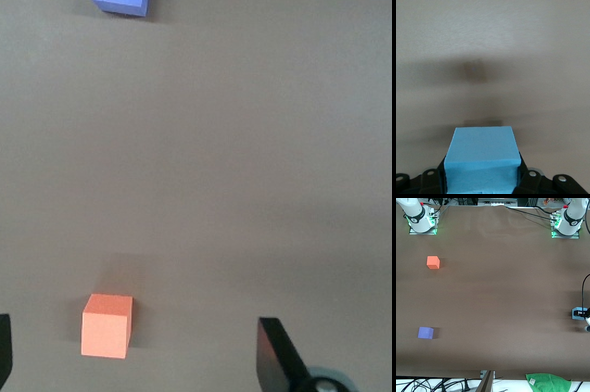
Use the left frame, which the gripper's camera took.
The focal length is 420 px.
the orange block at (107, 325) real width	6.6 centimeters
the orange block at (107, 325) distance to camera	55.7 centimeters
